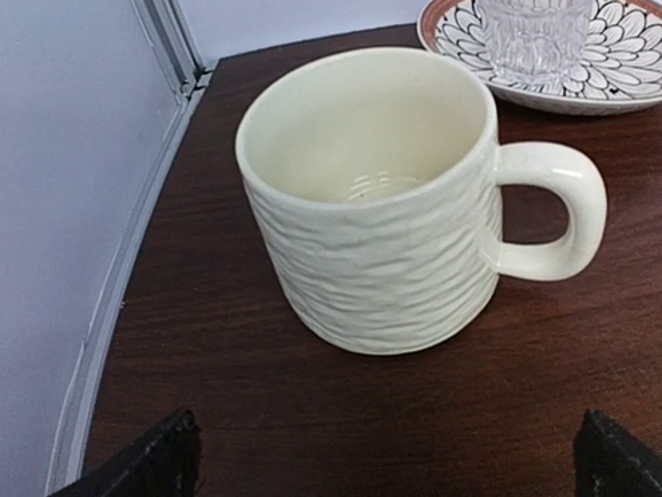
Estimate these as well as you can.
The patterned plate at pixel (639,42) lies ahead of the gripper tips, along the gripper axis, by 26.2 centimeters.
Laterally, the patterned plate at pixel (639,42) lies away from the gripper tips by 19.5 centimeters to the right.
In the camera picture, the jaws need to travel toward the patterned plate at pixel (639,42) by going up.
